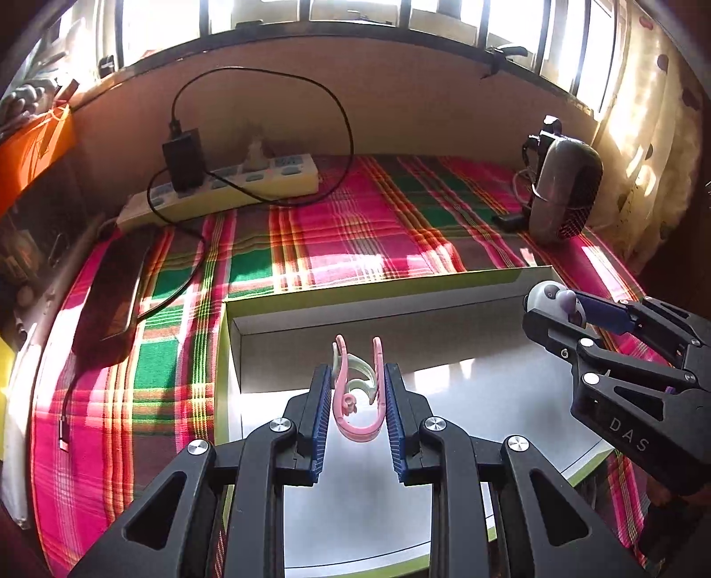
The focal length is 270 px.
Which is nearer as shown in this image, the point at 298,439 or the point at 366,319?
the point at 298,439

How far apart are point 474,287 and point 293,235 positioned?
160mm

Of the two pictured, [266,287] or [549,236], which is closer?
[266,287]

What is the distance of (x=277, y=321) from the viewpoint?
0.16 meters

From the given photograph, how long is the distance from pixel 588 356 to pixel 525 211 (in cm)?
25.0

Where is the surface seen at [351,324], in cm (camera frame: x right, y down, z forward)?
(-0.3, 1.4, 17.7)

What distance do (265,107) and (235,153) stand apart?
0.08 metres

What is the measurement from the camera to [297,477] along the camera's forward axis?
0.06 meters

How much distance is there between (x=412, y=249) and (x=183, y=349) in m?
0.20

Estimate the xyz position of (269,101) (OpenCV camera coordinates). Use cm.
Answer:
(-11.9, -27.7, 29.0)

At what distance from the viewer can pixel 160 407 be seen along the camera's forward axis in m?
0.13

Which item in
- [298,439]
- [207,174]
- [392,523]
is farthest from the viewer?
[207,174]

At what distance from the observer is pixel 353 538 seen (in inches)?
3.84

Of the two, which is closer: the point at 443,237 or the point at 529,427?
the point at 529,427

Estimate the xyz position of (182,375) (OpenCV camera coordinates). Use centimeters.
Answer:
(-11.2, 4.8, 14.7)

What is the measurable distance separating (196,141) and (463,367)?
34.2 centimetres

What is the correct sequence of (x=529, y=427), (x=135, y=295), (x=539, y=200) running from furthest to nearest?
1. (x=539, y=200)
2. (x=135, y=295)
3. (x=529, y=427)

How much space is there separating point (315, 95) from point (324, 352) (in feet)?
1.14

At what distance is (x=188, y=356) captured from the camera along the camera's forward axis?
156 mm

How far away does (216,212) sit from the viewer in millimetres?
266

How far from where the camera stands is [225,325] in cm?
13.6

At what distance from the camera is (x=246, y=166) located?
0.28m

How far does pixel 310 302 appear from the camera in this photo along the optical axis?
158mm
